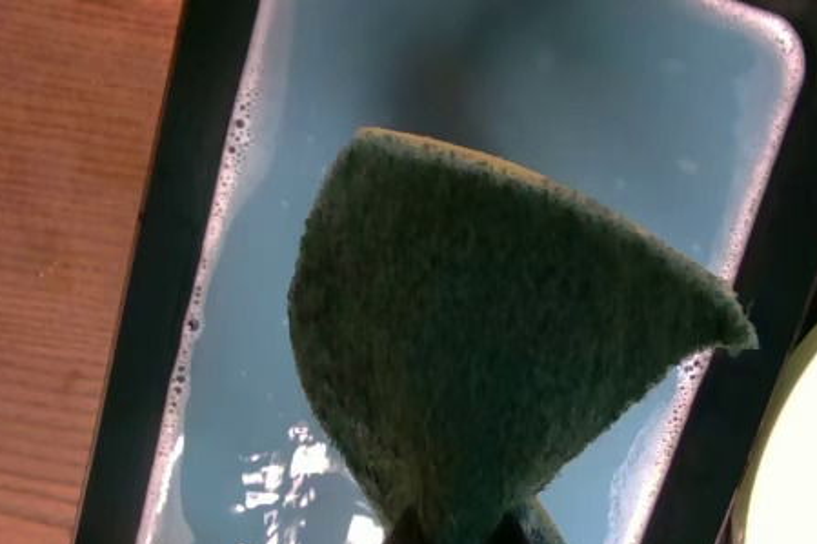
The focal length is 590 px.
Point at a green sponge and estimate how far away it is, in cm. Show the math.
Position in the image: (495, 310)
Edges: (389, 524), (576, 195)
Span in pixels = sqrt((576 - 389)**2 + (524 - 195)**2) = 378 px
Real span ~ 5.8 cm
Distance = focal length * real span / span in pixels = 590 * 5.8 / 378 = 9.1 cm
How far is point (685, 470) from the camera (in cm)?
21.8
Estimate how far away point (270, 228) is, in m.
0.195
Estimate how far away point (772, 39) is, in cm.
19.7
